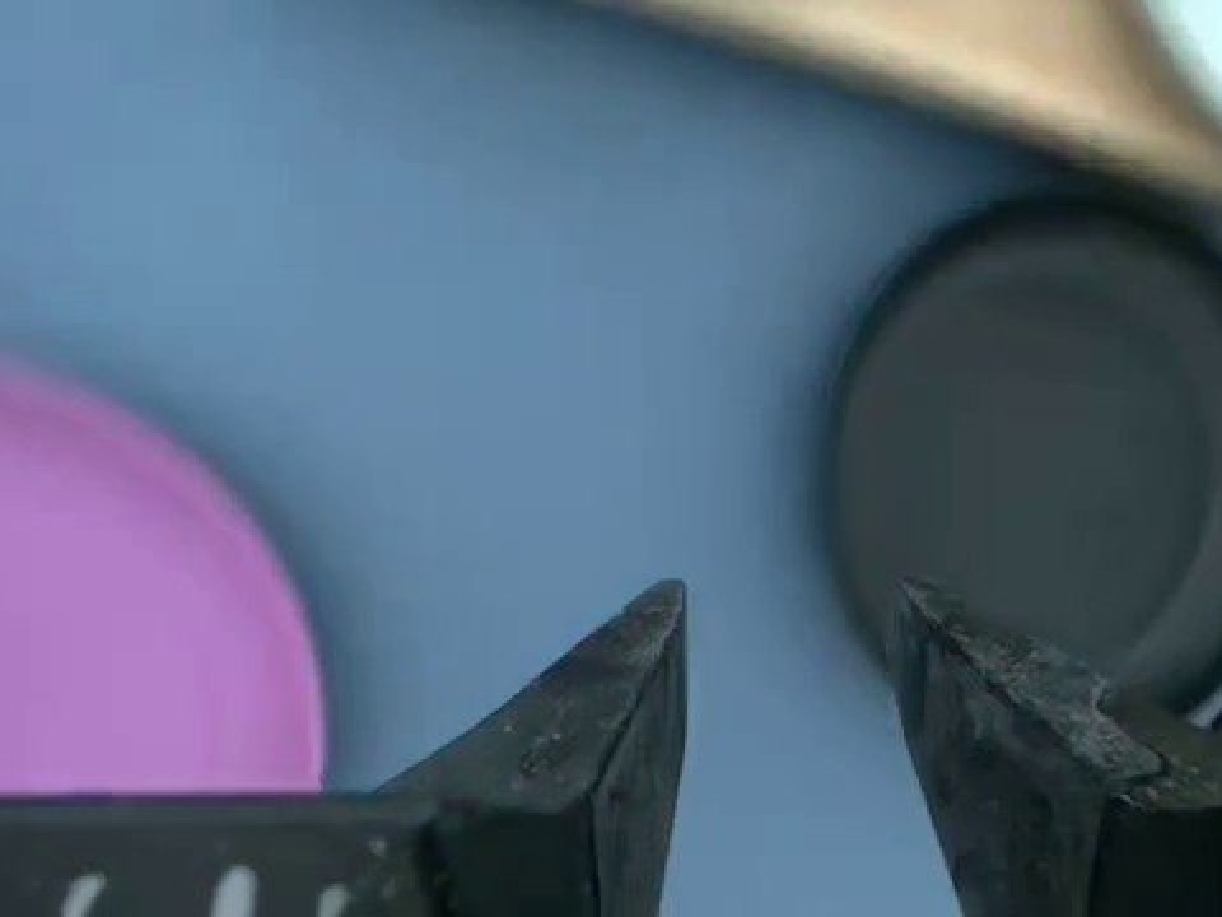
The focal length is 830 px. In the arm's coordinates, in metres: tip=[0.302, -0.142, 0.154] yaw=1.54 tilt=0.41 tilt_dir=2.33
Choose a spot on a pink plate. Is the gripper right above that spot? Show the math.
Pink plate: pixel (115, 658)
Where the gripper would land: (616, 495)
Error right in the image ≈ -0.141 m
Error up in the image ≈ -0.040 m
Image right, in the arm's axes = (cos(yaw), sin(yaw)) = (cos(1.54), sin(1.54)) = (0.031, 1.000)
Image up, in the arm's axes = (-sin(yaw), cos(yaw)) = (-1.000, 0.031)
Move = error right * image right + error up * image up = -0.141 * (0.031, 1.000) + (-0.040) * (-1.000, 0.031) = (0.036, -0.142) m
Goal = tip + move = (0.302, -0.142) + (0.036, -0.142) = (0.338, -0.284) m
Length of the move = sqrt(0.036^2 + (-0.142)^2) = 0.146 m
Lined up (within 0.02 m)? 0.146 >= 0.02, so no
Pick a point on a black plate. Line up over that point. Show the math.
Black plate: pixel (1070, 434)
Where the gripper would land: (616, 495)
Error right in the image ≈ 0.169 m
Error up in the image ≈ 0.018 m
Image right, in the arm's axes = (cos(yaw), sin(yaw)) = (cos(1.54), sin(1.54)) = (0.031, 1.000)
Image up, in the arm's axes = (-sin(yaw), cos(yaw)) = (-1.000, 0.031)
Move = error right * image right + error up * image up = 0.169 * (0.031, 1.000) + 0.018 * (-1.000, 0.031) = (-0.013, 0.170) m
Goal = tip + move = (0.302, -0.142) + (-0.013, 0.170) = (0.289, 0.028) m
Length of the move = sqrt((-0.013)^2 + 0.170^2) = 0.170 m
Lined up before moving (within 0.02 m)? 0.170 >= 0.02, so no
